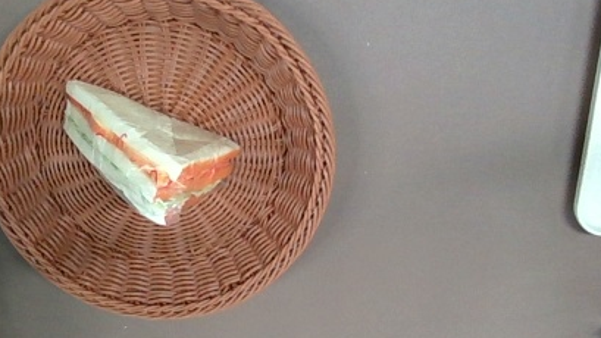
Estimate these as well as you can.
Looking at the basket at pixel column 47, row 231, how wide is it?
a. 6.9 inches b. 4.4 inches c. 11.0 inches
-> c
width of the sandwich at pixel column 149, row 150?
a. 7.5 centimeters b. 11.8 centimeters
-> a
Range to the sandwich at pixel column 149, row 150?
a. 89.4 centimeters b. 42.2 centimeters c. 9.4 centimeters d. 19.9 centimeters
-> b
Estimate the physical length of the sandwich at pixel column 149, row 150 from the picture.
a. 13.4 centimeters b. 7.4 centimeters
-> a
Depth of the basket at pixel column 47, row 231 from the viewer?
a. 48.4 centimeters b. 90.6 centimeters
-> a
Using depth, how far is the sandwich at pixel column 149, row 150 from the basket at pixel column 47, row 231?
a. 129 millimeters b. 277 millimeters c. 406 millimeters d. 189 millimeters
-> a
